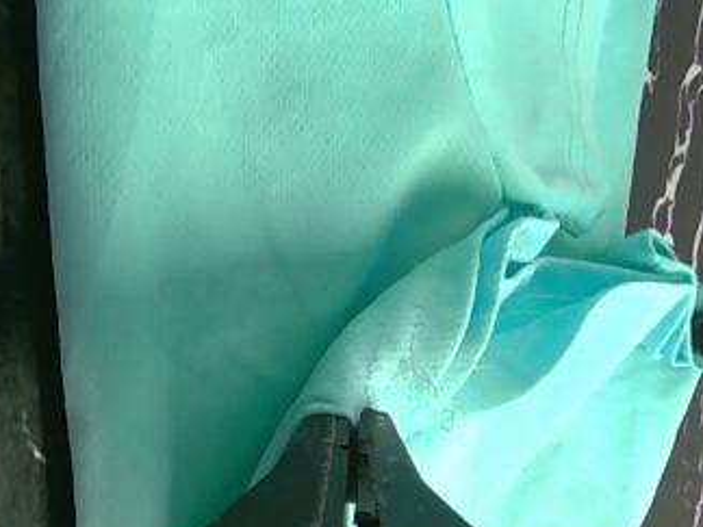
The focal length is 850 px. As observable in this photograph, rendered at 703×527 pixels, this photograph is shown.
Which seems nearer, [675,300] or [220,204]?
[220,204]

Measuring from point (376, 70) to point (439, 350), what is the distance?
0.218 ft

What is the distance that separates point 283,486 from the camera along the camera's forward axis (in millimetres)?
100

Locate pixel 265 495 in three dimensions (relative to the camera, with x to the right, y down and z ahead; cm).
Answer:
(-1.0, 2.7, 9.6)

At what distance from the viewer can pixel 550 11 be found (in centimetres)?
23.9

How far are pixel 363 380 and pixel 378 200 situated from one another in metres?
0.055

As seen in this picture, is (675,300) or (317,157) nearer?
(317,157)

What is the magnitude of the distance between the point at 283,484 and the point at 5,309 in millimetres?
81

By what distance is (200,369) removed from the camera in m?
0.175

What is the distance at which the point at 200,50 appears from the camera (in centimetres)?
16.6

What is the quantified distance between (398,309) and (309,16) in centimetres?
6.5

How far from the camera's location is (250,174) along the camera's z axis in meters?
0.177

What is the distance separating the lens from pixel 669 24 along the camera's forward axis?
0.331 m

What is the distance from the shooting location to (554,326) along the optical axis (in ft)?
0.677

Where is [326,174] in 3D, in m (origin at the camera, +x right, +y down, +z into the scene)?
(-0.005, -0.019, 0.187)

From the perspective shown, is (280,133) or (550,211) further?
(550,211)

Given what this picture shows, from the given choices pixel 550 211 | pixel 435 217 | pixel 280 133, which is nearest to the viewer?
pixel 280 133

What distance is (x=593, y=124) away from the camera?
0.256 metres

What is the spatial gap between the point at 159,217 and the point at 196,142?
0.017m

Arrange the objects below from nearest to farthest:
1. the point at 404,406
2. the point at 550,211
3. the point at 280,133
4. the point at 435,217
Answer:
1. the point at 404,406
2. the point at 280,133
3. the point at 435,217
4. the point at 550,211

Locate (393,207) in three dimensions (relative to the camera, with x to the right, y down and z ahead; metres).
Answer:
(0.010, -0.013, 0.197)

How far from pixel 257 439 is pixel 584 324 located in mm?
85

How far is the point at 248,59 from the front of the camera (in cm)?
17.4
